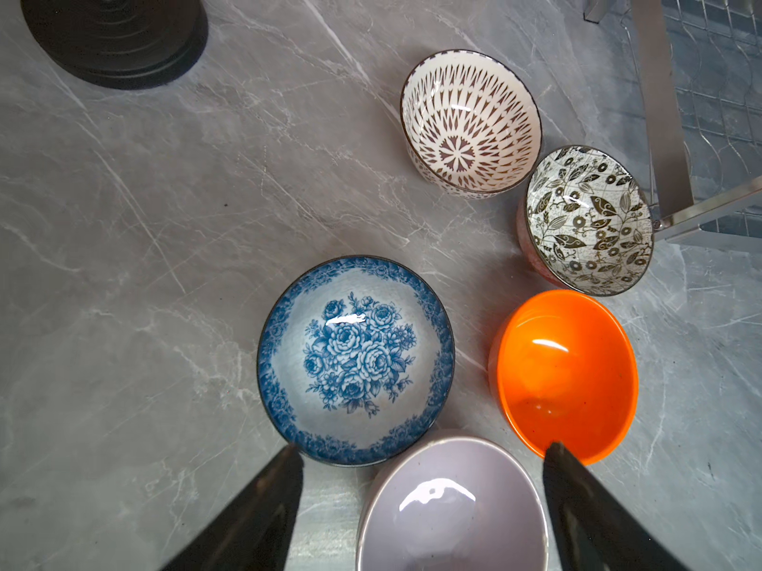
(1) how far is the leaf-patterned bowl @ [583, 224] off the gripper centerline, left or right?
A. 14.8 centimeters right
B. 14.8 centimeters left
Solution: A.
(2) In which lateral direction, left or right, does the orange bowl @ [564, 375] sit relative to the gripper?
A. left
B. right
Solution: B.
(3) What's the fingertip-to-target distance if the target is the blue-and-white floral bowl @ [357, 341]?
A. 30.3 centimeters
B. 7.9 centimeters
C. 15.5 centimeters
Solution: C.
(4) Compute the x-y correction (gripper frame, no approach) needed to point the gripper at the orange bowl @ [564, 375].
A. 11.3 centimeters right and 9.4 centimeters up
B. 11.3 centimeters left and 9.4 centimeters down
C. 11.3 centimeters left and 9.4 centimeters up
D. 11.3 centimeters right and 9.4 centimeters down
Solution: D.
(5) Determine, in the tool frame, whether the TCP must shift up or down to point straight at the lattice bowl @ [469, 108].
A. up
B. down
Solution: A.
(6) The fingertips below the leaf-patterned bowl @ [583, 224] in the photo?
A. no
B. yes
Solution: B.
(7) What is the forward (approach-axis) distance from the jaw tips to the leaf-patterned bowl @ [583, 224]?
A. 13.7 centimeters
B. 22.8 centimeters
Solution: B.
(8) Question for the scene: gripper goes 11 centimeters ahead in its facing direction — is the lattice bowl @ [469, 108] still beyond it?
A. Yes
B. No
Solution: A.
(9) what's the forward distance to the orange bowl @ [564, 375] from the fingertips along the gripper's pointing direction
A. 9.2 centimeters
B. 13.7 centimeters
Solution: B.
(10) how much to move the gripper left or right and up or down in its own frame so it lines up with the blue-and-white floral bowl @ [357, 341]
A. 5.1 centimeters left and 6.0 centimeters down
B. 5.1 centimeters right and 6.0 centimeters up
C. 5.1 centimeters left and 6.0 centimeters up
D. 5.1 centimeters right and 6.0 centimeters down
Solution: A.
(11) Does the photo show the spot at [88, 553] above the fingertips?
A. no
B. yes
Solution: A.
